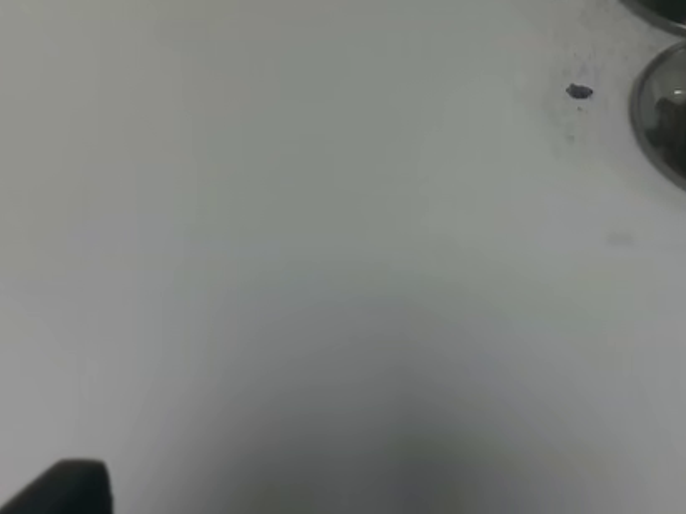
* **the spot at x=678, y=142 compared to the spot at x=177, y=508, nearer:** the spot at x=177, y=508
* **more distant: the spot at x=548, y=398 or the spot at x=591, y=12:** the spot at x=591, y=12
* **point-to-point distance the spot at x=548, y=398–the spot at x=591, y=12:** 7.7 inches
* **depth of the spot at x=346, y=366:** 14.4 inches
* **the spot at x=645, y=389 camera distance:** 14.2 inches
* **the spot at x=296, y=513 distance from lens:** 13.2 inches
